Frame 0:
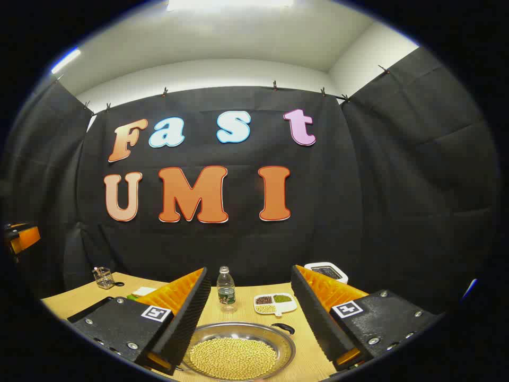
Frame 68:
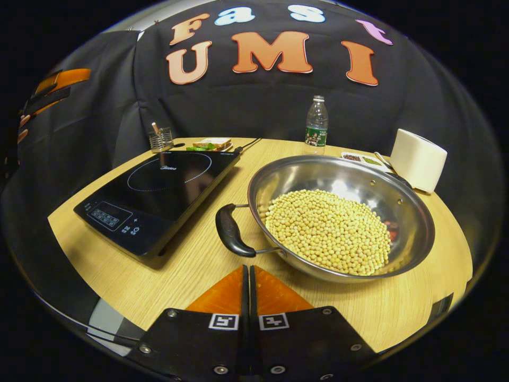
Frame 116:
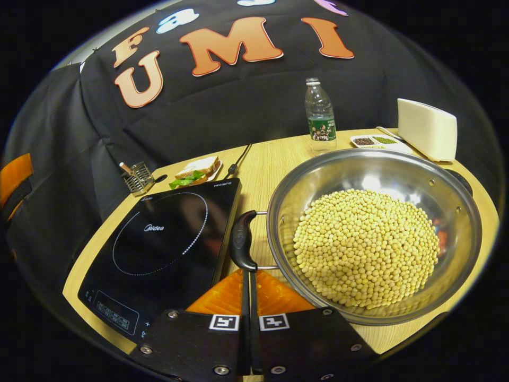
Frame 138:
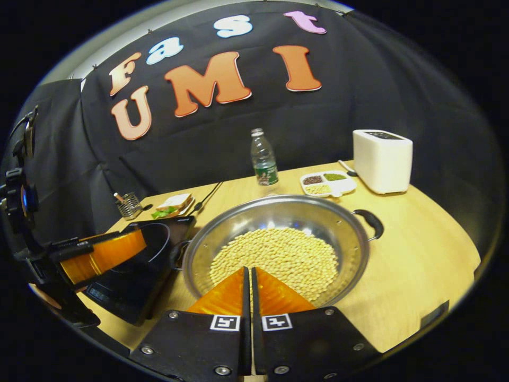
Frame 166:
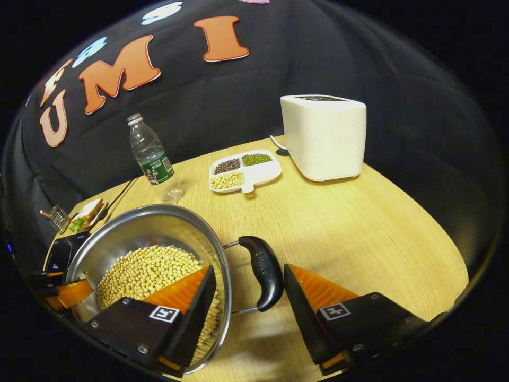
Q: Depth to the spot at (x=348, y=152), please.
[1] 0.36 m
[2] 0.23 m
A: [2] 0.23 m
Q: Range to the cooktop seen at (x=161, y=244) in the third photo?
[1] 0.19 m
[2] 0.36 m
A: [1] 0.19 m
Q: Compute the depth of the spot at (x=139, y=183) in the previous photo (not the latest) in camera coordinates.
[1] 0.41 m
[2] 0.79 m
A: [2] 0.79 m
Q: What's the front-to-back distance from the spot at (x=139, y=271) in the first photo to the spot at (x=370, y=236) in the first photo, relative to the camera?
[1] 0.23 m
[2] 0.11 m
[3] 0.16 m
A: [2] 0.11 m
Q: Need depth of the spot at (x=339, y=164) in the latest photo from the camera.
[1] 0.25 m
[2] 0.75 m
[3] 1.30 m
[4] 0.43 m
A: [1] 0.25 m
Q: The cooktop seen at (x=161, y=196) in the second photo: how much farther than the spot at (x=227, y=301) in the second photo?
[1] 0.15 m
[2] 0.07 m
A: [1] 0.15 m
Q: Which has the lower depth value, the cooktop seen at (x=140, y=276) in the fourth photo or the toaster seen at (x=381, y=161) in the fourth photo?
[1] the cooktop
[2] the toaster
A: [1] the cooktop
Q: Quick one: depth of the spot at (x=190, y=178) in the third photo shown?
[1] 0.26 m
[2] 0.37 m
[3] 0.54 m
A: [2] 0.37 m
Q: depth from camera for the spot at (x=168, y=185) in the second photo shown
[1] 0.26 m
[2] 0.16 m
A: [1] 0.26 m
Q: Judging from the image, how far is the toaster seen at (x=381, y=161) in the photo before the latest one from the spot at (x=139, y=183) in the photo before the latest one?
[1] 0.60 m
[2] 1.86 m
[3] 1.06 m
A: [3] 1.06 m
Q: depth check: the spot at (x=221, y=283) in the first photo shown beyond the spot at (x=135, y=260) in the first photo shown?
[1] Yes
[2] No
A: [2] No
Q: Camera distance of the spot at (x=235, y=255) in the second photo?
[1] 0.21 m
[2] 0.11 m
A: [1] 0.21 m
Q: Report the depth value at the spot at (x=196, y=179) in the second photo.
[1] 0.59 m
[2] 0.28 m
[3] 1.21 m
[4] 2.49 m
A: [2] 0.28 m
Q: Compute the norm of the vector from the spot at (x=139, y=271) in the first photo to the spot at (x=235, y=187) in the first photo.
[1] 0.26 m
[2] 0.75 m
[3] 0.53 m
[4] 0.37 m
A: [2] 0.75 m
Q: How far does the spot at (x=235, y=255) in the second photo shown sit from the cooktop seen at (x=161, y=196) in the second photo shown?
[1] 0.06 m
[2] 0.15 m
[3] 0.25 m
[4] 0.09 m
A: [2] 0.15 m
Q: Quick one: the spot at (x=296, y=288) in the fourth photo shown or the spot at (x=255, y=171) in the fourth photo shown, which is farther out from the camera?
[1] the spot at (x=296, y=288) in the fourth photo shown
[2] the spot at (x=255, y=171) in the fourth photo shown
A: [2] the spot at (x=255, y=171) in the fourth photo shown
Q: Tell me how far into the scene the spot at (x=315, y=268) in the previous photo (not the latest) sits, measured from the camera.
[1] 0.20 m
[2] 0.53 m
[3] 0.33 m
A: [1] 0.20 m
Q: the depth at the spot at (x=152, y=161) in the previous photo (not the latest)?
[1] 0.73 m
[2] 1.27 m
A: [1] 0.73 m
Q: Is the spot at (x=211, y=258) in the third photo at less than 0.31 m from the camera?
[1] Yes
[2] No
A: [1] Yes
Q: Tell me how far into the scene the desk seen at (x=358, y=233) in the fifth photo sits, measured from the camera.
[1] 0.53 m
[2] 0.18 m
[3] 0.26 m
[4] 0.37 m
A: [2] 0.18 m
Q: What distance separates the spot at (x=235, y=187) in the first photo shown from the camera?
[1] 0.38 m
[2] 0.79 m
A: [2] 0.79 m
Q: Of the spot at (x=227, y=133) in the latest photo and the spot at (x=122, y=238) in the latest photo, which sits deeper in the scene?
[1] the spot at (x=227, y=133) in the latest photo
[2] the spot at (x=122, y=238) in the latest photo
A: [1] the spot at (x=227, y=133) in the latest photo
